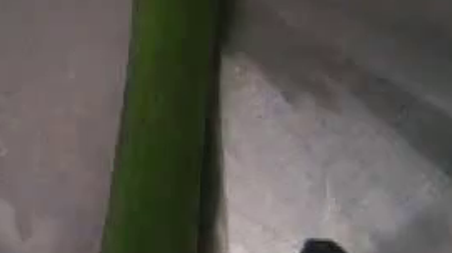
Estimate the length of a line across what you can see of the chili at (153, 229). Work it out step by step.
True size ≈ 2.5 cm
Opposite edges: (105, 222), (201, 237)
Size in pixels = √((201 - 105)² + (237 - 222)²) = 97 px
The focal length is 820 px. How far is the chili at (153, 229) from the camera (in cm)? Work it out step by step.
Depth = focal length × true size / size in pixels = 820 × 2.5 / 97 = 21.1 cm
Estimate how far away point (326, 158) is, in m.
0.213
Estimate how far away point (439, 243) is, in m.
0.201
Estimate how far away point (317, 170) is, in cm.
21.4
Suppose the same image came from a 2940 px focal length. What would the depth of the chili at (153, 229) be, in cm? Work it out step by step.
Depth = focal length × true size / size in pixels = 2940 × 2.5 / 97 = 75.8 cm
